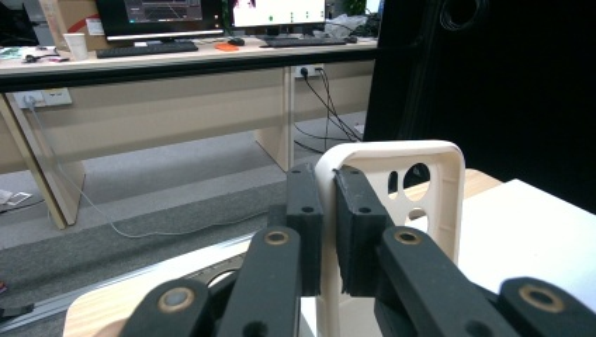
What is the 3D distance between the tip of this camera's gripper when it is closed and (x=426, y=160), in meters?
0.076

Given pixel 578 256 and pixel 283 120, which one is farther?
pixel 283 120

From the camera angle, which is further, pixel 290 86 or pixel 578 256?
pixel 290 86

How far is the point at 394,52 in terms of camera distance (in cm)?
130.7

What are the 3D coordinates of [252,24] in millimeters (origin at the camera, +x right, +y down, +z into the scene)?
(-258, -825, 1736)

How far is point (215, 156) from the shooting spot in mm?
2119

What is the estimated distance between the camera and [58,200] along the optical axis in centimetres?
141.3

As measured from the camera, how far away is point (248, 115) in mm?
1642

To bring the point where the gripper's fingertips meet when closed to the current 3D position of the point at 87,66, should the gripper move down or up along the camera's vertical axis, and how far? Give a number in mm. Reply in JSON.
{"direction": "up", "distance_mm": 311}

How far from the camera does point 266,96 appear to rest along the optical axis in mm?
1630

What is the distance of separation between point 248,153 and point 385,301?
2.121m

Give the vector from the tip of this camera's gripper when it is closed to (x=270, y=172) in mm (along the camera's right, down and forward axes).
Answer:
(-181, 13, 1833)

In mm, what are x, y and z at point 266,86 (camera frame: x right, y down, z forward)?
(-164, -433, 1600)

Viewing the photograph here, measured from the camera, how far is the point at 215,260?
0.459 meters

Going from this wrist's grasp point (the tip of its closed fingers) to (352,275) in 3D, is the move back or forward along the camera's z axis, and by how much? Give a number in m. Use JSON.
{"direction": "back", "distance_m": 0.031}

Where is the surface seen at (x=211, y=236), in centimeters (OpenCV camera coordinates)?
(-40.6, 32.1, 144.0)

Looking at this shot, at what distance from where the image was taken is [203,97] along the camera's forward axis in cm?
149.3

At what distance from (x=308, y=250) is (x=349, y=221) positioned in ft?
0.045

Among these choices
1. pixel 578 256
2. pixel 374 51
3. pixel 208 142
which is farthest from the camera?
pixel 208 142

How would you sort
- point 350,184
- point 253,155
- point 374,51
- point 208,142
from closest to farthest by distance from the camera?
point 350,184, point 374,51, point 253,155, point 208,142

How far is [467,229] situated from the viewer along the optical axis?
488 mm

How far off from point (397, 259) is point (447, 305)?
0.014 meters

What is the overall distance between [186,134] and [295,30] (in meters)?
0.930

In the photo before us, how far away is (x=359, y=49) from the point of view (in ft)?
4.041

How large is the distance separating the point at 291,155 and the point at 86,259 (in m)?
1.147

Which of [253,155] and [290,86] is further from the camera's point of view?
[253,155]

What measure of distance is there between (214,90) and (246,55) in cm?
50.1
